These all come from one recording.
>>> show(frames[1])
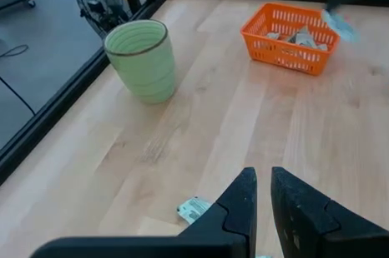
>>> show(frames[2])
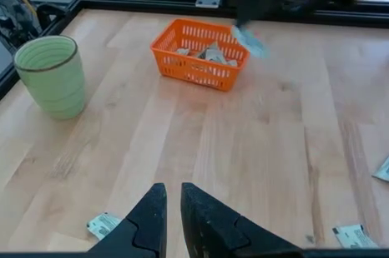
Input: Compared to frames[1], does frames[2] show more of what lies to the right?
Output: Yes
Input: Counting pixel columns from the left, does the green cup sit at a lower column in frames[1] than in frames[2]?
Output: No
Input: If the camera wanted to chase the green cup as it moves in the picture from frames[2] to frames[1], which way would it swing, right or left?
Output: Right
